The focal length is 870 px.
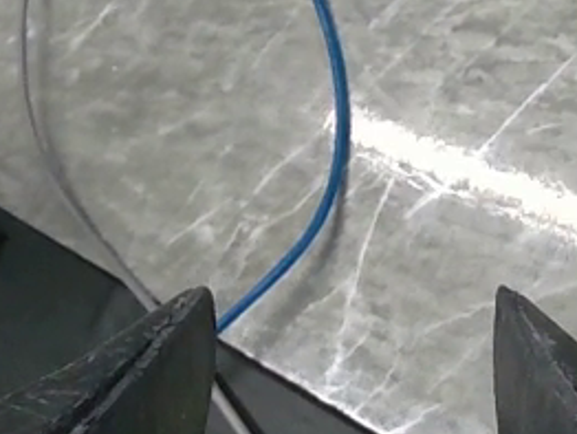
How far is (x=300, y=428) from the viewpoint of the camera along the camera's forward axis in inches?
17.74

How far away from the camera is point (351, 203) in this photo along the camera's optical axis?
47.3cm

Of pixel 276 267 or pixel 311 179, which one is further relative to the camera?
pixel 311 179

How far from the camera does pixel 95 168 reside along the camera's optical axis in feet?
1.89

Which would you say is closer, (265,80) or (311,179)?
(311,179)

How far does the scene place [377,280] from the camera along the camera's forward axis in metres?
0.45

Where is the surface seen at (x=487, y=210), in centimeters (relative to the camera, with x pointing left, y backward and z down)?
(-10.1, -43.1, -0.3)

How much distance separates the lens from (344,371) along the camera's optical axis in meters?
0.45

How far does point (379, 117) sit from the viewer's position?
0.48 meters

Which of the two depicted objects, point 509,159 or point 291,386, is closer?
point 509,159

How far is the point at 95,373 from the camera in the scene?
4.16 inches

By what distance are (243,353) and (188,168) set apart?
12.3 centimetres

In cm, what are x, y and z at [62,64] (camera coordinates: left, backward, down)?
(15.5, -61.8, -10.6)

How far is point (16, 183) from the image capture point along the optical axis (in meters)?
0.61

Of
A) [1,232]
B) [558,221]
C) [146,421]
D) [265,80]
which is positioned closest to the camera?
[146,421]

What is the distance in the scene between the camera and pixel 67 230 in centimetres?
57.3

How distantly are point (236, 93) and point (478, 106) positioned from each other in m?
0.16

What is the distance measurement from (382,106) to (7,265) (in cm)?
27.4

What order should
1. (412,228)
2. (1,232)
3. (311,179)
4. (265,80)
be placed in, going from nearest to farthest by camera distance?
(412,228)
(311,179)
(265,80)
(1,232)

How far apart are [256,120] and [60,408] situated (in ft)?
1.42

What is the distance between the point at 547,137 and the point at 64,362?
0.31 meters

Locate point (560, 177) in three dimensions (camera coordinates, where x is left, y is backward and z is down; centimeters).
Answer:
(-13.4, -41.6, -2.0)

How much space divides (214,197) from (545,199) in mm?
198
